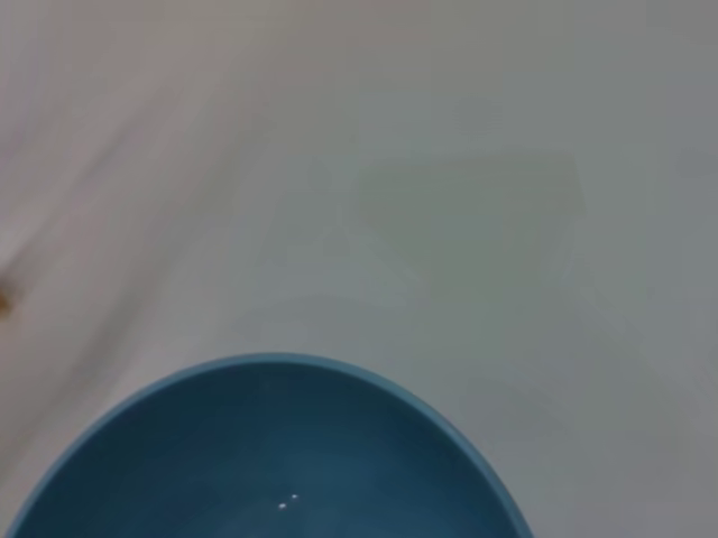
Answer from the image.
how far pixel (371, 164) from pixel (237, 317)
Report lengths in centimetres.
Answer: ~10.2 cm
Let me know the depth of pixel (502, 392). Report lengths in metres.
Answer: It's about 0.282 m away.
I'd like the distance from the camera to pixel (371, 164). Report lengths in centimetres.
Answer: It's roughly 34.2 cm from the lens.
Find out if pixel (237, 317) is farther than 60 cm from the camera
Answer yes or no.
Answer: No
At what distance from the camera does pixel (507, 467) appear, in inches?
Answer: It's roughly 10.6 in from the lens.
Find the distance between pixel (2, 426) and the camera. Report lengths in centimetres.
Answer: 31.8 cm.
